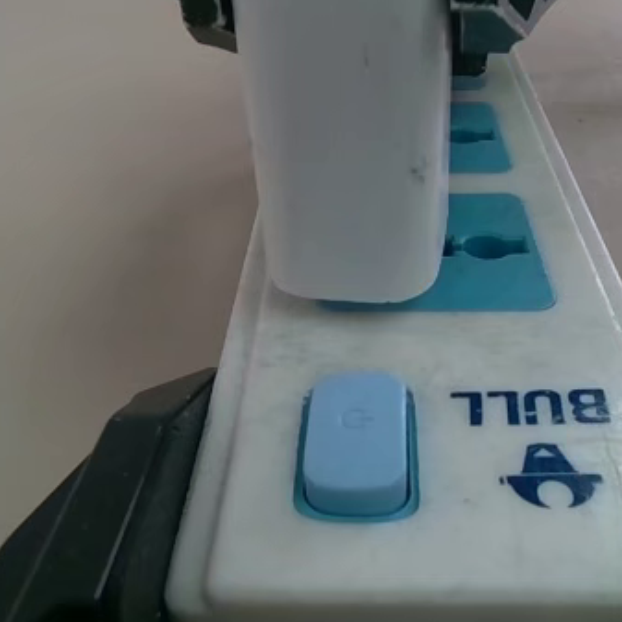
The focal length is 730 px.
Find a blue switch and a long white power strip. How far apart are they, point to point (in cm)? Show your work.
Blue switch: pixel (357, 419), depth ≈ 8.3 cm
Long white power strip: pixel (477, 615), depth ≈ 7.0 cm
Offset in the image plane ≈ 2.1 cm
Depth offset = 8.3 - 7.0 = 1.3 cm
Straight-line distance = sqrt(offset in the image plane^2 + depth offset^2) = sqrt(2.1^2 + 1.3^2) = 2.5 cm
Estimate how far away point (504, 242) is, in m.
0.118
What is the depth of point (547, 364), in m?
0.094
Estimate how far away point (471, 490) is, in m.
0.078
